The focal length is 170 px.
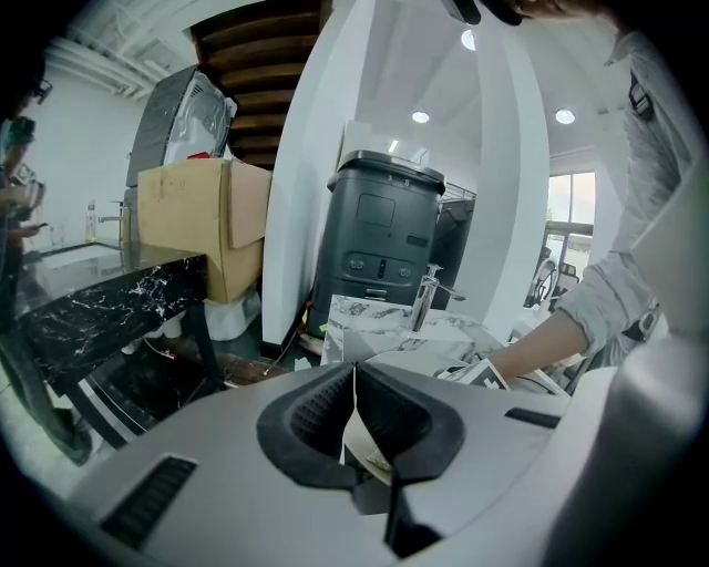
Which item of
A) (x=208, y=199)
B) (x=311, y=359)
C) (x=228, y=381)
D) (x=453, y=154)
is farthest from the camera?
(x=453, y=154)

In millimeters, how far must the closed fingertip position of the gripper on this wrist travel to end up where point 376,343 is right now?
299

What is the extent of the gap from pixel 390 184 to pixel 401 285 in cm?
47.7

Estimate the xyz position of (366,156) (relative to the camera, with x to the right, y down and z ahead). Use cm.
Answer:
(4.9, -50.8, 59.7)

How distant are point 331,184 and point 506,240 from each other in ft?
2.626

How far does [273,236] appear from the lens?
2.083 feet

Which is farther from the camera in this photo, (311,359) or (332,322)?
(311,359)

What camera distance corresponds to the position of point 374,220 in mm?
717

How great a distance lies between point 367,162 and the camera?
2.040 feet

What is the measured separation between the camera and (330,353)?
0.762 feet

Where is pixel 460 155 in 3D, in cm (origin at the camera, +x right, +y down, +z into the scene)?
(305.8, -359.4, 368.9)

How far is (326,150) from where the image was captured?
0.945 m

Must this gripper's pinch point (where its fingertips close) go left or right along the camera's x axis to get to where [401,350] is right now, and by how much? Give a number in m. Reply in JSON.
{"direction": "right", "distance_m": 0.112}

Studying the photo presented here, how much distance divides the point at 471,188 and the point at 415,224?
5.458m

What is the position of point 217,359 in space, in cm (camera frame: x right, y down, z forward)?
(-71.5, 41.8, 68.5)

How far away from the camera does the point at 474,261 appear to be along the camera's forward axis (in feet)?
2.090

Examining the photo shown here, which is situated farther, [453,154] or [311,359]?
[453,154]

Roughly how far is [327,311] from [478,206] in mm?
890

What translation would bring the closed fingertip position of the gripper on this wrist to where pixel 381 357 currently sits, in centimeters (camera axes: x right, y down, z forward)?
(5.8, 13.4, 27.1)

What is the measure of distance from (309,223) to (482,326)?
971 mm

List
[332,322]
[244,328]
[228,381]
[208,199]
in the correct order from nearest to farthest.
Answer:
[332,322] < [208,199] < [228,381] < [244,328]

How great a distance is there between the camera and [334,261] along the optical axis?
0.778 m

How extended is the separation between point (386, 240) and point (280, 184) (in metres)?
0.506

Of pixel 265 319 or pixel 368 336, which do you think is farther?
pixel 265 319

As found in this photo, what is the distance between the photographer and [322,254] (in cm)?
81.4

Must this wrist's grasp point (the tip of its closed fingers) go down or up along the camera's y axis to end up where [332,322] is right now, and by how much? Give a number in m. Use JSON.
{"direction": "down", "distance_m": 0.031}

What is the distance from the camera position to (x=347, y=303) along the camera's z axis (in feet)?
1.459
